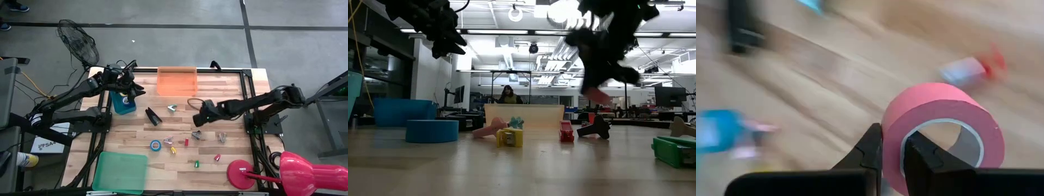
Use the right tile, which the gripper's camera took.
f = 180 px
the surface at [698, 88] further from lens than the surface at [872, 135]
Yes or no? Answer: Yes
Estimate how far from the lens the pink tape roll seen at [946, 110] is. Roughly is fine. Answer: 8cm
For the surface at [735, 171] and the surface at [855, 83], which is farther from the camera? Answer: The surface at [735, 171]
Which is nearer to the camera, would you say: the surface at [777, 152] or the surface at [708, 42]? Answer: The surface at [777, 152]
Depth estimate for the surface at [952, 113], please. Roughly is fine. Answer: 8cm
